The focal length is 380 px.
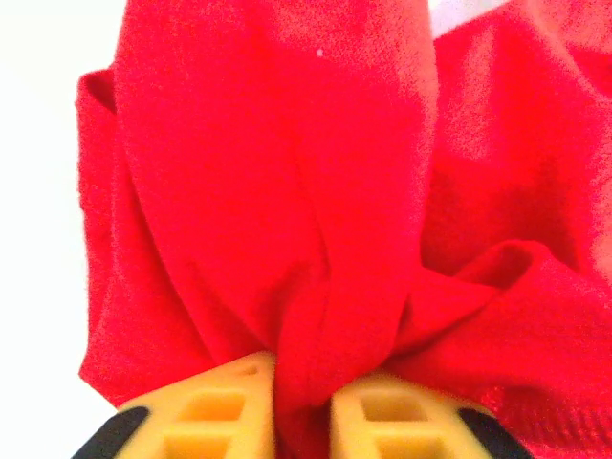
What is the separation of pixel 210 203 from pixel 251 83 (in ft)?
0.080

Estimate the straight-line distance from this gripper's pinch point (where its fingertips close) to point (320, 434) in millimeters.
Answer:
19

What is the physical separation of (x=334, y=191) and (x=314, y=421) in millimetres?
46

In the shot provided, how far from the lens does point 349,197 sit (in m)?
0.068

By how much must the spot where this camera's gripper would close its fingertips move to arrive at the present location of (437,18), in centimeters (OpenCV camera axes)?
(3.4, -8.9, 0.1)

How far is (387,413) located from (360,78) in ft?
0.203

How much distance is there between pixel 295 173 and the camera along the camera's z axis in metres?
0.072

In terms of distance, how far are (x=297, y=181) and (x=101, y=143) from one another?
47mm

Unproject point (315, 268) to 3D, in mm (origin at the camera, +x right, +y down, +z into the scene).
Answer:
(3, 7, 76)

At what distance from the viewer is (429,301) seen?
0.241 feet

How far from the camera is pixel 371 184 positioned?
0.067 m

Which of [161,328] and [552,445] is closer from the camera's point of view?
[552,445]

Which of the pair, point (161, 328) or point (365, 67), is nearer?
point (365, 67)

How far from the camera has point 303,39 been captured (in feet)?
0.211

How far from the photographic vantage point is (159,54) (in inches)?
2.79

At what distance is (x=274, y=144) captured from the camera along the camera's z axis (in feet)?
0.236

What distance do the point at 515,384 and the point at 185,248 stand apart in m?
0.070

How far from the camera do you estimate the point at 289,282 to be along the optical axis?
78 millimetres

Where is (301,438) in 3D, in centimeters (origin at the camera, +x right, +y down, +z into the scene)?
(0.0, 4.1, 7.5)

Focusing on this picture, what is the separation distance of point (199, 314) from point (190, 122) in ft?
0.140

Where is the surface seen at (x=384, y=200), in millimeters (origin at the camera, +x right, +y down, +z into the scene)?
(15, -6, 67)

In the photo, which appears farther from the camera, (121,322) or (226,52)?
(121,322)

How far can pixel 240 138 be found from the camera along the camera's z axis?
0.073m

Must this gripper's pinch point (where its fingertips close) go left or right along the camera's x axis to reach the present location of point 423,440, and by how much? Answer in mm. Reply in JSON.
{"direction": "right", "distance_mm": 19}
